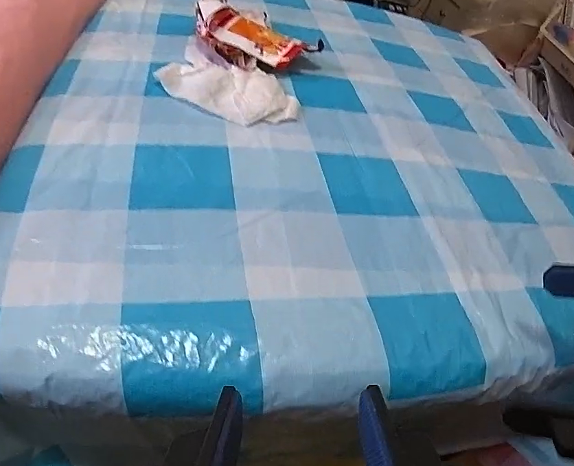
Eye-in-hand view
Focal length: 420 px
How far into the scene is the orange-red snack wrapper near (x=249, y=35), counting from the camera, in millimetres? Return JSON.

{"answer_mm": 329}

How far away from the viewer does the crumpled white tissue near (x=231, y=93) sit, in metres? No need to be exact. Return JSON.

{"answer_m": 0.29}

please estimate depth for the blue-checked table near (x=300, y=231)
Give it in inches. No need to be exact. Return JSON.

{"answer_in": 9}

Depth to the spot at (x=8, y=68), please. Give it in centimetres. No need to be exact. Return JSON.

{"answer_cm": 23}

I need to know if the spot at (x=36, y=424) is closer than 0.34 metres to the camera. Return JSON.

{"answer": true}

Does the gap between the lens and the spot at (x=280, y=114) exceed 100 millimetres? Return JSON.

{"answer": true}

